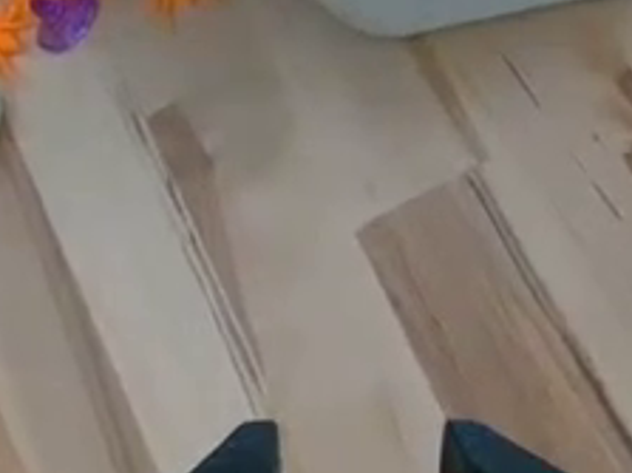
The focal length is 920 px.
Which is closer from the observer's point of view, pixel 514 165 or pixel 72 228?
pixel 514 165

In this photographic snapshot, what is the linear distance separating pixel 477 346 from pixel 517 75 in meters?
0.077

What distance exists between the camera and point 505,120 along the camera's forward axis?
26.4 cm

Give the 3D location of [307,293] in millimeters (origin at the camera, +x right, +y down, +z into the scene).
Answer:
(-3, 17, 273)

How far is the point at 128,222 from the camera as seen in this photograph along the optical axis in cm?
29.1

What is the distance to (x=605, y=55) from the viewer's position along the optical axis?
0.847 ft

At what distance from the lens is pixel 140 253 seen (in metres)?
0.289

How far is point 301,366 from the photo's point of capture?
0.272 meters

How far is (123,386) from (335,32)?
127 millimetres

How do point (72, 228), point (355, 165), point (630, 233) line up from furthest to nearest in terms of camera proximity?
point (72, 228)
point (355, 165)
point (630, 233)

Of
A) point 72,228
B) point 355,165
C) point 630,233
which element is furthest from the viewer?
point 72,228

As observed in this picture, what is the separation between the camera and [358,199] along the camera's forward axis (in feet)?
0.893

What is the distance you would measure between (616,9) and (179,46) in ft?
0.424

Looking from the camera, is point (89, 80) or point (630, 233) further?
point (89, 80)

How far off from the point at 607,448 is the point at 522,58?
11.1 cm

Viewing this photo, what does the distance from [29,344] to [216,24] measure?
0.119m

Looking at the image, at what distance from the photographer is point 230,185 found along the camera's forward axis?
0.929 ft

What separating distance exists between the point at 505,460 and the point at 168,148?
0.214 metres

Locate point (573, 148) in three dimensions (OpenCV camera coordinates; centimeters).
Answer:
(7.1, -2.4, 25.8)

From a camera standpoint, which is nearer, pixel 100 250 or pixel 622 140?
pixel 622 140

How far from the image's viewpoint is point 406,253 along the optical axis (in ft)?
0.876

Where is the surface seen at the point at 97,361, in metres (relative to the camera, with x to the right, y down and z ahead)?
(-0.070, 0.040, 0.290)

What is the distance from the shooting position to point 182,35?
29.2 centimetres
